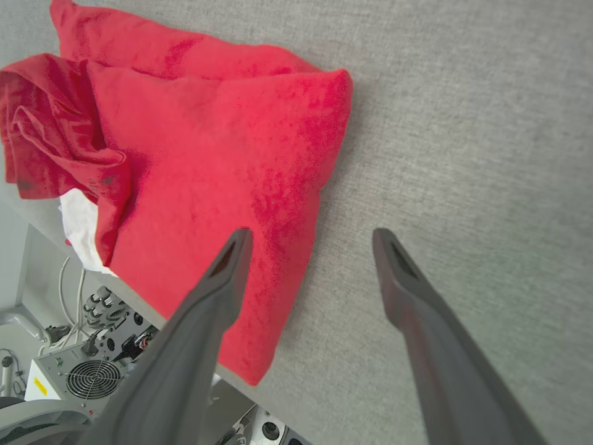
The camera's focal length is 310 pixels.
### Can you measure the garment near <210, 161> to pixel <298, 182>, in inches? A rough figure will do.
2 inches

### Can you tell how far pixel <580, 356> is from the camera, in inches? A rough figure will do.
4 inches

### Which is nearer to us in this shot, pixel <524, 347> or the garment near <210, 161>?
Pixel <524, 347>

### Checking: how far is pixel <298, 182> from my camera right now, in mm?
131 millimeters

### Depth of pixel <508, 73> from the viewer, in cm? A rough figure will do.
11 centimeters

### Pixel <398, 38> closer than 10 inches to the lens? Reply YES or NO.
YES

